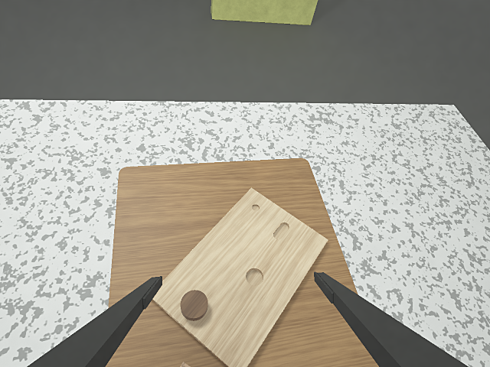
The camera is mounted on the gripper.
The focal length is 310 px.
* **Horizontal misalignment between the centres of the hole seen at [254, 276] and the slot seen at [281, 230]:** 3.1 inches
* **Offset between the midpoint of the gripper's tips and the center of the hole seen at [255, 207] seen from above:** 7.5 inches
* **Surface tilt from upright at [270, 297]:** 90°
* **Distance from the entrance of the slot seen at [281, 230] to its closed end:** 0.2 inches
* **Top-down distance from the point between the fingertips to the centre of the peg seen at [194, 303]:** 2.0 inches
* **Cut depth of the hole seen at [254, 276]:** 0.3 inches
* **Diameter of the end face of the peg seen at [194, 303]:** 1.2 inches
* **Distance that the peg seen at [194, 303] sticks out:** 0.5 inches
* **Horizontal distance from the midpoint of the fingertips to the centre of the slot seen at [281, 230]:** 6.7 inches
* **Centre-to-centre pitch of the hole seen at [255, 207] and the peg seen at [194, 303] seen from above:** 6.3 inches
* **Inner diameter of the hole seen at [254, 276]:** 0.9 inches
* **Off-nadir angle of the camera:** 37°
